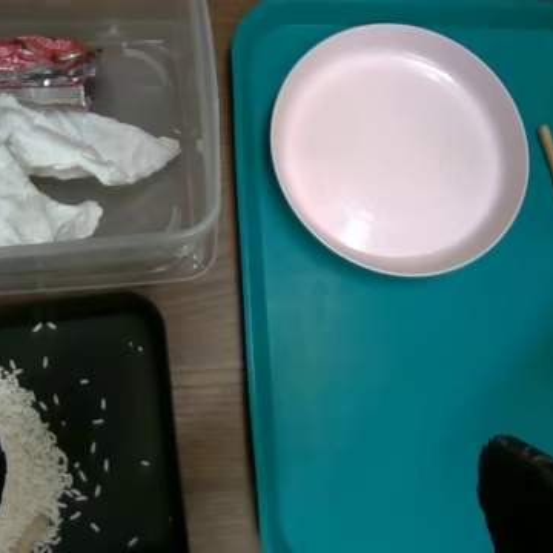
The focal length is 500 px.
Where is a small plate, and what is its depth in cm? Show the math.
Position in the image: (401, 152)
Edges: (272, 150), (527, 150)
Size in the image = 527 - 272 = 255 px
Real size ~ 18.7 cm
Distance from the camera = focal length * real size / size in the image = 500 * 18.7 / 255 = 36.7 cm
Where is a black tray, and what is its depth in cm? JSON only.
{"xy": [105, 346], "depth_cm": 32.4}
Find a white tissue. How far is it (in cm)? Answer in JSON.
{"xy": [69, 143], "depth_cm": 29.8}
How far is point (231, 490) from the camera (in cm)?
31.9
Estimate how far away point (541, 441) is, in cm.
34.4
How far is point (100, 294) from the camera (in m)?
0.324
